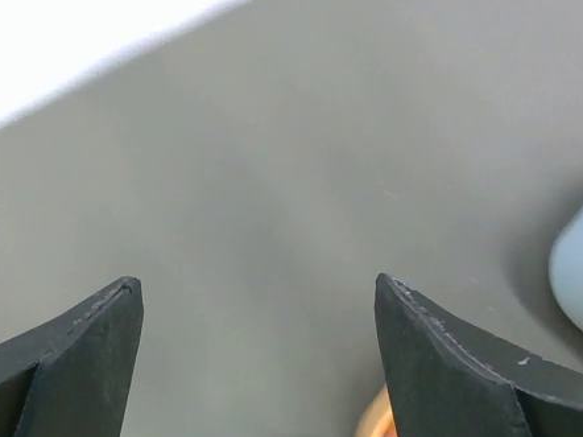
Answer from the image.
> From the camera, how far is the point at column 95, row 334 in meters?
Roughly 0.105 m.
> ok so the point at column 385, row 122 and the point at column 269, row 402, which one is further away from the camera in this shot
The point at column 385, row 122.
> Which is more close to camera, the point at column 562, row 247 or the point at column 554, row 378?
The point at column 554, row 378.
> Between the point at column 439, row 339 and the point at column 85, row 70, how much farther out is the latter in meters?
Roughly 0.221 m.
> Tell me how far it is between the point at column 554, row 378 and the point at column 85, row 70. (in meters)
Roughly 0.317 m.
